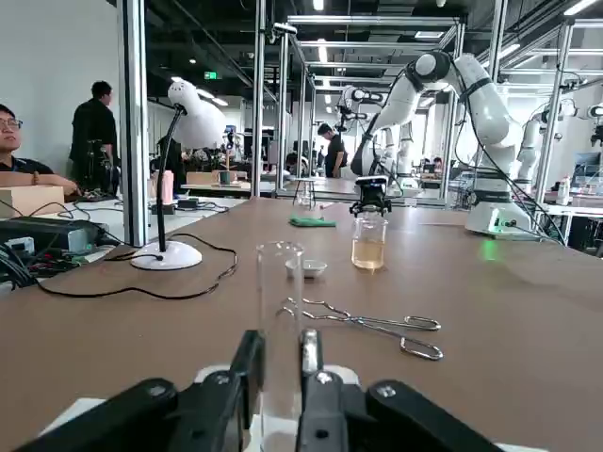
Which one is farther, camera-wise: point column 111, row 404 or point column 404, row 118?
Point column 404, row 118 is more distant.
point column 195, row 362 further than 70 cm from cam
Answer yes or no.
no
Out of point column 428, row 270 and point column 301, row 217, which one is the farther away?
Point column 301, row 217 is farther.
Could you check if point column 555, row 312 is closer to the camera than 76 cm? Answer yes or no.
yes
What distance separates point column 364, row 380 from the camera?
About 37.0 cm from the camera.
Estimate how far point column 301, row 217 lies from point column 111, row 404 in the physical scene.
roughly 131.7 cm
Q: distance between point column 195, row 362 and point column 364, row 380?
roughly 17.8 cm
